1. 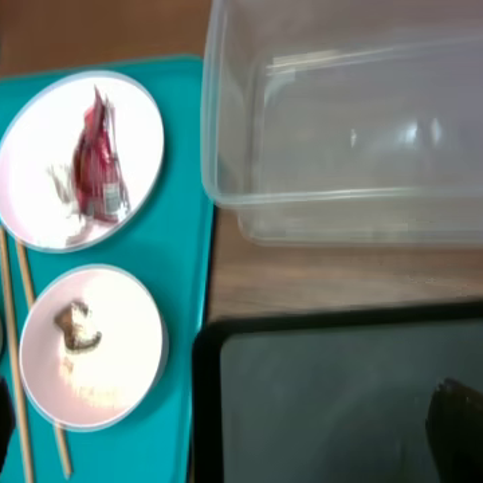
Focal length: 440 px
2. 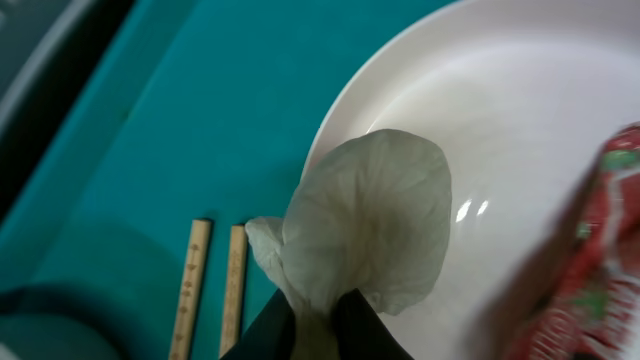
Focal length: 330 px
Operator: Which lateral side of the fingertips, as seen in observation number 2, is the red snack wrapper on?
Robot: right
